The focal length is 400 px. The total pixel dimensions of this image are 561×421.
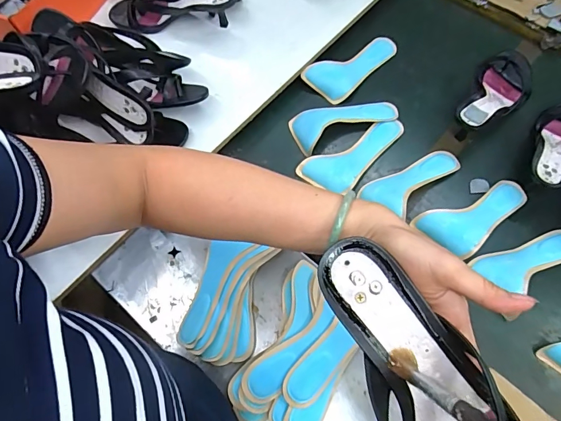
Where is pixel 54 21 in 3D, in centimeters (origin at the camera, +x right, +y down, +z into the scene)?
(-33.1, -27.7, 58.2)

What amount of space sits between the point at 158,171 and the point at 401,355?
0.757 feet

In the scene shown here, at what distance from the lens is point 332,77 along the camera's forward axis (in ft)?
2.365

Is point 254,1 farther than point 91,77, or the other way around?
point 254,1

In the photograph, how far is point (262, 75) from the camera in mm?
742

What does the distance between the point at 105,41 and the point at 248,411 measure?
1.917ft

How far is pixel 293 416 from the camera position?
0.482 meters

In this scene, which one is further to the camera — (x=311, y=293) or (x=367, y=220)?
(x=311, y=293)

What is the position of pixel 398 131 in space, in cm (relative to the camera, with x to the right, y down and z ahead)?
(20.7, -13.8, 69.6)

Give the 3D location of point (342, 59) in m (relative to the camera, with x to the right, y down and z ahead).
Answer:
(0.116, -0.282, 0.746)

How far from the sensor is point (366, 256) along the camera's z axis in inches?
11.70

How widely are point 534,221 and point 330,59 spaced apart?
439mm

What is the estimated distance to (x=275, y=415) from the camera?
1.594 feet

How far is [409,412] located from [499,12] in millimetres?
827

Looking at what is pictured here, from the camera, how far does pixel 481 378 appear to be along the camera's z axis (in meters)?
0.288

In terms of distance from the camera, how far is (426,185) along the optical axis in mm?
635

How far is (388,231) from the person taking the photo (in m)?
0.297

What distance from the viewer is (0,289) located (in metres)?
0.176

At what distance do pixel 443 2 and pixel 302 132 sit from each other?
0.466 meters

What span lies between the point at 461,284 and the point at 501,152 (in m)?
0.500

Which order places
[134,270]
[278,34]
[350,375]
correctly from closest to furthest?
[350,375] → [134,270] → [278,34]

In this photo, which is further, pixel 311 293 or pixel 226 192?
pixel 311 293

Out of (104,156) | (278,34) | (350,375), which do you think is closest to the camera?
(104,156)
